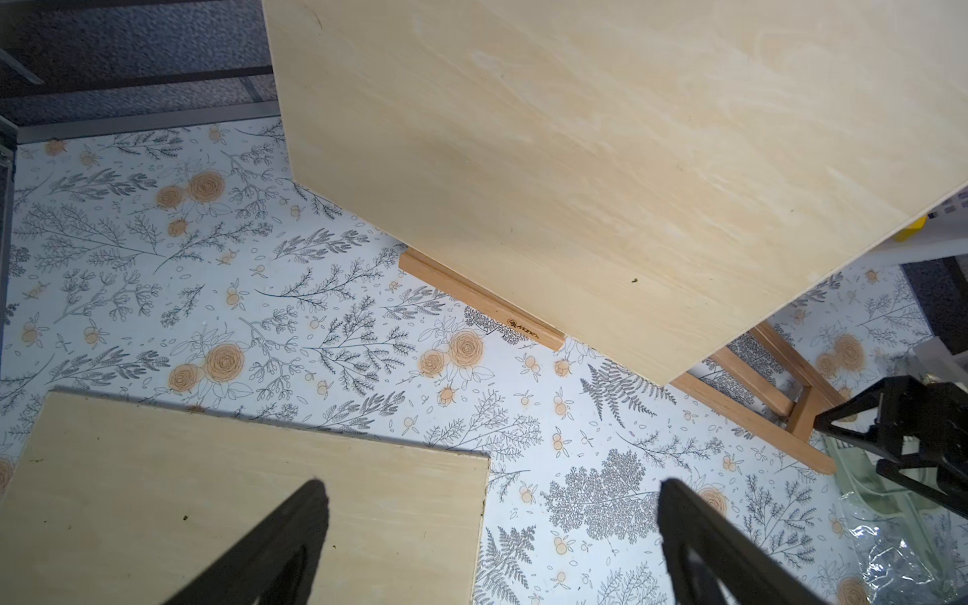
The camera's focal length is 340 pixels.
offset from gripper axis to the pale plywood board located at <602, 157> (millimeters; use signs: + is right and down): 78, -65
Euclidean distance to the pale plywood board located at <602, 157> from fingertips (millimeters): 215
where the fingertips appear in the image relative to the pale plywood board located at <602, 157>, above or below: below
